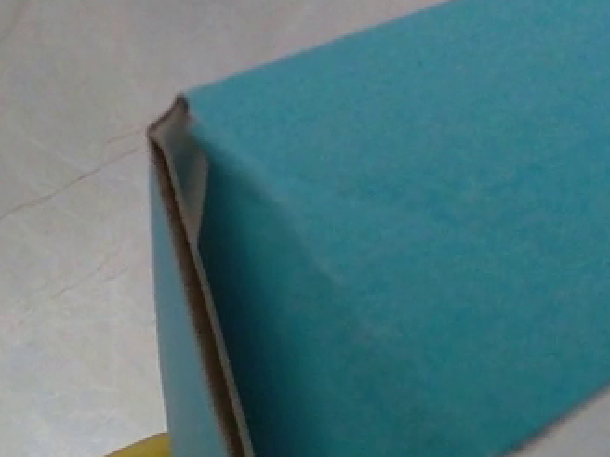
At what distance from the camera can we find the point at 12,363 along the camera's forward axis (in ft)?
0.743

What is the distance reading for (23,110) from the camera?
0.727 ft

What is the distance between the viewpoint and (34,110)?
0.736 feet

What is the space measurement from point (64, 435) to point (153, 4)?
0.153 m

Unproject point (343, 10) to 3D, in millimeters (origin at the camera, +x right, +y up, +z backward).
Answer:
(16, 96, -322)

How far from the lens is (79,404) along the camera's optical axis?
0.245m

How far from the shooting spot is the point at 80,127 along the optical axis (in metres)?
0.237

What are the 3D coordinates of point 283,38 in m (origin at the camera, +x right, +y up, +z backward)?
(-0.009, 0.078, -0.298)

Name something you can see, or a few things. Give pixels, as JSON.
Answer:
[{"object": "box", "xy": [458, 233]}]

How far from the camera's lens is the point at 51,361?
0.236 m

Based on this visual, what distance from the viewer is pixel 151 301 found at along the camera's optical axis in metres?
0.262

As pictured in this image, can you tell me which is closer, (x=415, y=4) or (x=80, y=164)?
(x=80, y=164)

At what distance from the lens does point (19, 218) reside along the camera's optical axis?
0.736ft

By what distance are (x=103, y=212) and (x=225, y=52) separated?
80mm

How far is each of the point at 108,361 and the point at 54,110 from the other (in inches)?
3.51
